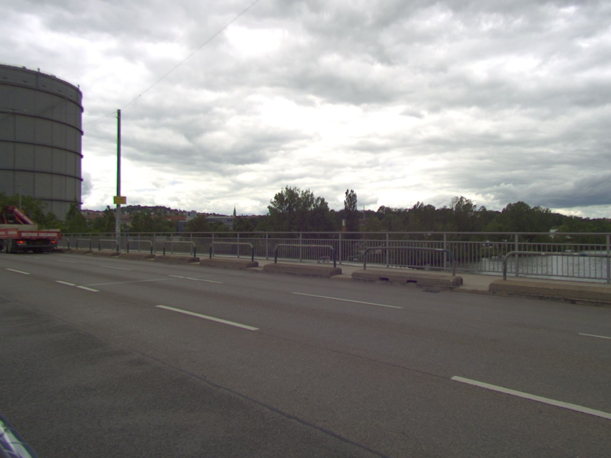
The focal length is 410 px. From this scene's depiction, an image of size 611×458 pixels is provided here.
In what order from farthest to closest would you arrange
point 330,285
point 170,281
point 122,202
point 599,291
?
1. point 122,202
2. point 170,281
3. point 330,285
4. point 599,291

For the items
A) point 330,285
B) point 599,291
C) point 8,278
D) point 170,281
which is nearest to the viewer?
point 599,291

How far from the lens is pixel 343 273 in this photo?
1351 centimetres

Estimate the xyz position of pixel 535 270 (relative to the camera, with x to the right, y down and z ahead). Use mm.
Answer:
(6686, 1173, 11677)

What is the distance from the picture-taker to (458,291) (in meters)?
9.86

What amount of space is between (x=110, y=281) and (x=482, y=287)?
10013mm

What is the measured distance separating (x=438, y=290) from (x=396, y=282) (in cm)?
134

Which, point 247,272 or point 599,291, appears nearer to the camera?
point 599,291

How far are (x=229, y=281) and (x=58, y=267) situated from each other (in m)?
8.52

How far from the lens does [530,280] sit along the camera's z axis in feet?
34.5

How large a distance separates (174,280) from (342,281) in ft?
16.3

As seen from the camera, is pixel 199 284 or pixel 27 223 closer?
pixel 199 284

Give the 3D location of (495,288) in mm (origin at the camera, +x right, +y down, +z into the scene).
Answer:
(4495, 1365, 9549)

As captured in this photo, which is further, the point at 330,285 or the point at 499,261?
the point at 499,261

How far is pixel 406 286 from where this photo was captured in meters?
10.9

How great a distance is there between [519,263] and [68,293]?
469 inches

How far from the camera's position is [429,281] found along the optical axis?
35.3ft

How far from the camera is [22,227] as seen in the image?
33.9 metres

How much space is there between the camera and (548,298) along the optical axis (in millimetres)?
8680

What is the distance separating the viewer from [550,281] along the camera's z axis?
10806 mm

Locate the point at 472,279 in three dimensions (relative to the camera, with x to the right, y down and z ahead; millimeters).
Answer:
(4669, 1365, 11337)

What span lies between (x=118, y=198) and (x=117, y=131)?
522 cm

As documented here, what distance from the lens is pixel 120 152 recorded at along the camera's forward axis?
33443 mm
